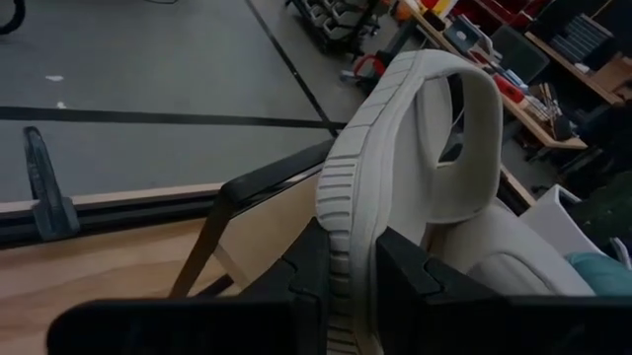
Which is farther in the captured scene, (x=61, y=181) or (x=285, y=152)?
(x=285, y=152)

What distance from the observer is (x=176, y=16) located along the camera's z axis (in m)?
2.142

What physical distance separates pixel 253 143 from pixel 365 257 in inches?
67.13

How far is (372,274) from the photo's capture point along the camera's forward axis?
0.283 ft

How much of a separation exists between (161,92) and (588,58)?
4796 millimetres

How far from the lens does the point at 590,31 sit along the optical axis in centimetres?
384.3

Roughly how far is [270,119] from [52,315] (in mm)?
1812

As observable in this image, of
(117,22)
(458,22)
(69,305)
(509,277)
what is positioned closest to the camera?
(509,277)

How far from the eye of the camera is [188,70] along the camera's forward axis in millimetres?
1849

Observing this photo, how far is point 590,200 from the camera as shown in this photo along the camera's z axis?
17.98 inches

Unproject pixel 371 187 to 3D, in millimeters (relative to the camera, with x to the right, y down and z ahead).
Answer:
(15, 2, 92)

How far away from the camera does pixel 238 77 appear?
208.9 cm

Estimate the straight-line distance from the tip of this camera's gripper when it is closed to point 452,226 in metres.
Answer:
0.124

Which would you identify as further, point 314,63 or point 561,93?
point 561,93

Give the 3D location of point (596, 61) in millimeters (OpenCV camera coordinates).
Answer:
(3366, -1438, 3820)

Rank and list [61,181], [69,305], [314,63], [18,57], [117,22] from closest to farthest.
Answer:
1. [69,305]
2. [61,181]
3. [18,57]
4. [117,22]
5. [314,63]

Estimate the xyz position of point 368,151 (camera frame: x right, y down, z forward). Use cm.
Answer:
(1.6, -0.9, 9.9)

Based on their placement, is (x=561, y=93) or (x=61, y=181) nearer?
(x=61, y=181)

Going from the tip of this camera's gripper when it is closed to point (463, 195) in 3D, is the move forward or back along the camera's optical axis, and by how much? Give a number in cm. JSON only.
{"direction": "forward", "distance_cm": 9.4}

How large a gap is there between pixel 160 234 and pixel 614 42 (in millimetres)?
5222

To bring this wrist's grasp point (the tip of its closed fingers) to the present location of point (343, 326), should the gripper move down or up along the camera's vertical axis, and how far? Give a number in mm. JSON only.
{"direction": "down", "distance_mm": 22}

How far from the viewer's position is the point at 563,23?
158.64 inches

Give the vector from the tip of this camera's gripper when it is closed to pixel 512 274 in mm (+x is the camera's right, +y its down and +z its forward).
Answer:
(92, 30, 57)

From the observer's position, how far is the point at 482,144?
19.6cm

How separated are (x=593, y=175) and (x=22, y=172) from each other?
14.613ft

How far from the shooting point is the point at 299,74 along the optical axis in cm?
264.2

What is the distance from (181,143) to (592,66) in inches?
188.45
